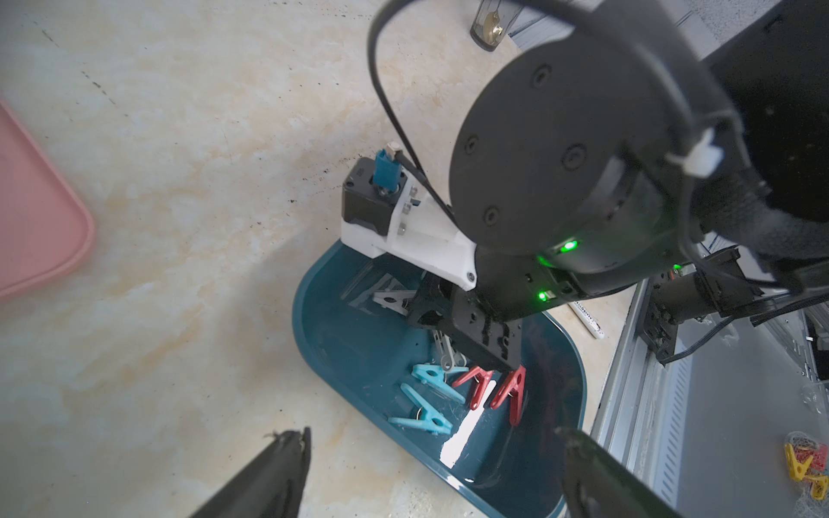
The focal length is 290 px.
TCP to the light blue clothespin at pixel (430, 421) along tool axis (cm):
9.9
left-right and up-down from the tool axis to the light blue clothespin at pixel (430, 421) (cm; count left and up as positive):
-0.6, -12.3
